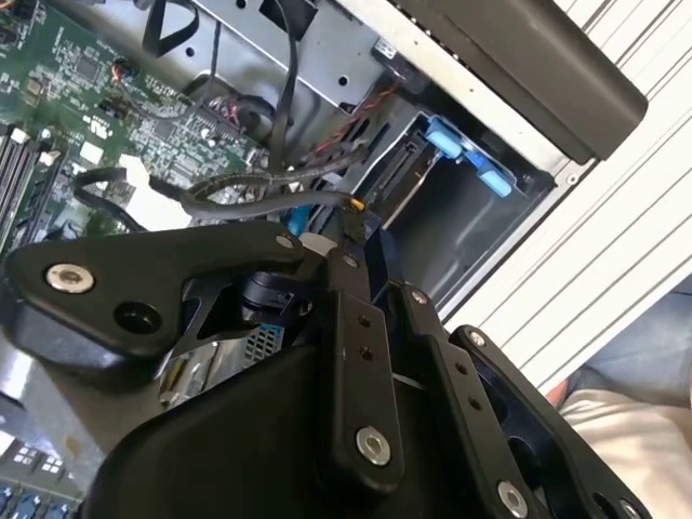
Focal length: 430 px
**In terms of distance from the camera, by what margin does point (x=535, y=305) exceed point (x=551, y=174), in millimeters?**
242 millimeters.

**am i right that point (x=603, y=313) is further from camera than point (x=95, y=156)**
Yes.

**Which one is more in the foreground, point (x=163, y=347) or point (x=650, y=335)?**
Point (x=163, y=347).

